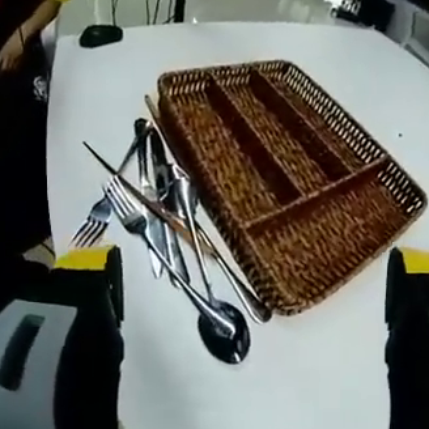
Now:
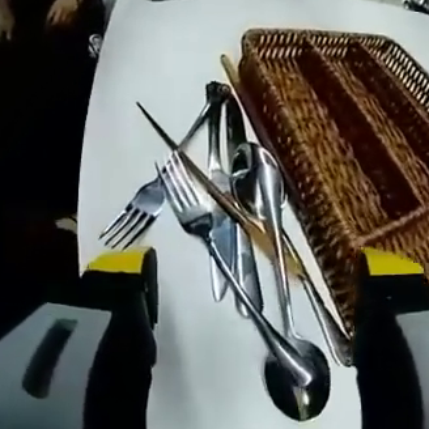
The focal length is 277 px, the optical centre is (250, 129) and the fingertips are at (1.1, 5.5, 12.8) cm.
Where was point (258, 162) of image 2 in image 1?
[175, 178]
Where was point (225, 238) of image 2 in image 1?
[157, 233]
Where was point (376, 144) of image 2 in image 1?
[265, 154]
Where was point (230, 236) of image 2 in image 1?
[161, 231]
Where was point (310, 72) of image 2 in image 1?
[216, 101]
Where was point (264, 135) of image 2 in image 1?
[179, 157]
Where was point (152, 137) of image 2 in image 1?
[97, 167]
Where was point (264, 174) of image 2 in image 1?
[181, 186]
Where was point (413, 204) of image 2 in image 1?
[296, 196]
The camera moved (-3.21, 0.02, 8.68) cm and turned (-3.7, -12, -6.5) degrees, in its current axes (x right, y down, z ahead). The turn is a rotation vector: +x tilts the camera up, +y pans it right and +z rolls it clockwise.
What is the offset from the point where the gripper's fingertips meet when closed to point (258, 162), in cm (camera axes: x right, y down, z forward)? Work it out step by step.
In image 1: (175, 178)
Lens distortion: too large to triangulate
Depth by eye ~ 22.1 cm
Right of the camera = (x - centre x) * depth / focal length = (258 - 250) * 22.1 / 277 = 0.6 cm
Down from the camera = (y - centre y) * depth / focal length = (162 - 129) * 22.1 / 277 = 2.6 cm
From the fingertips = (right, down, depth) - fingertips = (0.6, 2.6, 22.1) - (1.1, 5.5, 12.8) = (-0.5, -2.9, 9.3) cm
Is that point where the fingertips would close? no
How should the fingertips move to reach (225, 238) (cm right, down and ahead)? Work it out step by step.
In image 1: (157, 233)
Lens distortion: too large to triangulate
Depth by eye ~ 19.9 cm
Right of the camera ~ -1.9 cm
Down from the camera ~ 8.3 cm
From the fingertips = (right, down, depth) - fingertips = (-1.9, 8.3, 19.9) - (1.1, 5.5, 12.8) = (-3.0, 2.8, 7.1) cm
Is that point where the fingertips would close? no
